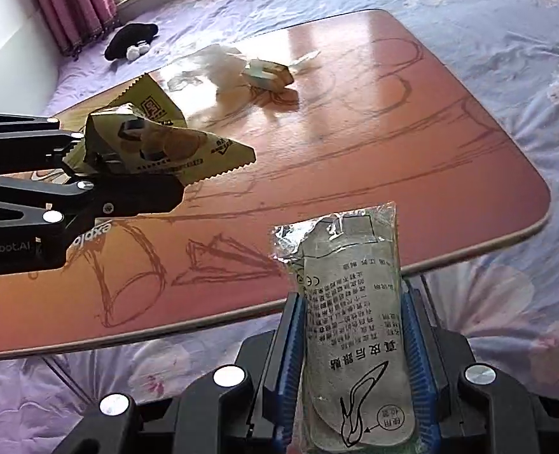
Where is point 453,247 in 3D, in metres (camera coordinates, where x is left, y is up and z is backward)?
(-0.088, -0.011, -0.186)

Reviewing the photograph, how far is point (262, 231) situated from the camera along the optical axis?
0.23 meters

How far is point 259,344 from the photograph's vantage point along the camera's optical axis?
101 mm

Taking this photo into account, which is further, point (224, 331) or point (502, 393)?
point (224, 331)

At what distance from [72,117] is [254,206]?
371 mm

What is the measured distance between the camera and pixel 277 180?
0.839 feet

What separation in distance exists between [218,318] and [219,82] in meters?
0.25

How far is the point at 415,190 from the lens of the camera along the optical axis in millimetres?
217

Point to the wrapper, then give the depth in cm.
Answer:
(168, 142), 16.3 cm

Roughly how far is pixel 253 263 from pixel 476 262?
338 millimetres

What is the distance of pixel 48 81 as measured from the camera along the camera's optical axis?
1327 mm

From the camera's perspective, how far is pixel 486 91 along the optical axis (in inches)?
25.57

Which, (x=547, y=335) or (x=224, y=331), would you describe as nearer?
(x=547, y=335)

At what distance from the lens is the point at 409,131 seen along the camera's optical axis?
25.2 centimetres

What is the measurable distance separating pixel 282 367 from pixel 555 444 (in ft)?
0.21

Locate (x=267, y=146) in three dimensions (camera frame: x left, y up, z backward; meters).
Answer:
(0.010, 0.058, -0.284)

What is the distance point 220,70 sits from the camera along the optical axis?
351 millimetres
